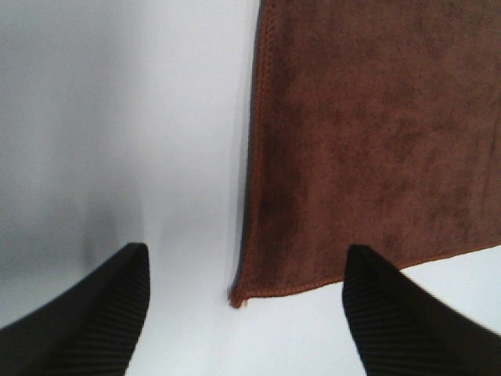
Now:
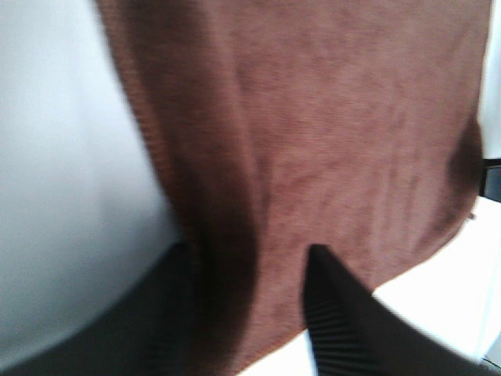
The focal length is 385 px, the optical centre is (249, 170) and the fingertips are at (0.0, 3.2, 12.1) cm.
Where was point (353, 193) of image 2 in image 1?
[455, 156]
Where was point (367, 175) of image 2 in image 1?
[468, 143]
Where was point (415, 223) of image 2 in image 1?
out of view
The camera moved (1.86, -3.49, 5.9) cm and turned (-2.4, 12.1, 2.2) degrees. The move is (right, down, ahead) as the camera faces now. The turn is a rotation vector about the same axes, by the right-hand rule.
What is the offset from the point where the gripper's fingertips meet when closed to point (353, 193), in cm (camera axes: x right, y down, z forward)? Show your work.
Match in image 1: (455, 156)
Lens distortion: small
Without the rotation = (455, 156) rotated by (2.4, -12.1, -2.2) degrees = (359, 136)
Parallax in y = 136 - 193 = -57 px
Pixels from centre = 136 - 170 = -34 px
Depth = (focal length * move down - pixels from centre * move ahead) / parallax = (385 * (-3.49) - (-34) * 5.9) / (-57) = (-1343.65 - (-200.6)) / (-57) = -1143.05 / (-57) = 20.1 cm
Right of the camera = (x - centre x) * depth / focal length = (353 - 249) * 20.1 / 385 = 5.4 cm
Down from the camera = (y - centre y) * depth / focal length = (193 - 170) * 20.1 / 385 = 1.2 cm
Offset = (right, down, depth) - fingertips = (5.4, 1.2, 20.1) - (0.0, 3.2, 12.1) = (5.4, -2.0, 8.0) cm
Would closing now pinch that exact spot? no
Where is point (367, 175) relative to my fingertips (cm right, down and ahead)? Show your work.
Match in image 1: (468, 143)
Lens distortion: small
Without the rotation = (468, 143) rotated by (2.4, -12.1, -2.2) degrees = (370, 124)
Parallax in y = 124 - 175 = -51 px
Pixels from centre = 124 - 170 = -46 px
Depth = (focal length * move down - pixels from centre * move ahead) / parallax = (385 * (-3.49) - (-46) * 5.9) / (-51) = (-1343.65 - (-271.4)) / (-51) = -1072.25 / (-51) = 21.0 cm
Right of the camera = (x - centre x) * depth / focal length = (367 - 249) * 21.0 / 385 = 6.4 cm
Down from the camera = (y - centre y) * depth / focal length = (175 - 170) * 21.0 / 385 = 0.3 cm
Offset = (right, down, depth) - fingertips = (6.4, 0.3, 21.0) - (0.0, 3.2, 12.1) = (6.4, -2.9, 8.9) cm
Would closing now pinch that exact spot? no
